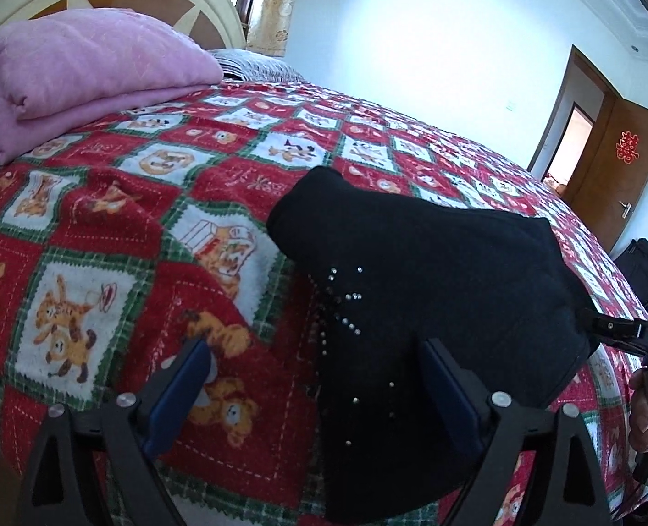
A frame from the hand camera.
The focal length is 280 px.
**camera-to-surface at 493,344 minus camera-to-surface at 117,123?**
-14.7 cm

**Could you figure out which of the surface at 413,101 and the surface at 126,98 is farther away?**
the surface at 413,101

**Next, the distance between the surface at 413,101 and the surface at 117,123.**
225.1 cm

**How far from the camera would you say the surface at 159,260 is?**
13.2 cm

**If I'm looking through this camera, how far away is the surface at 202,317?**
11.8 cm

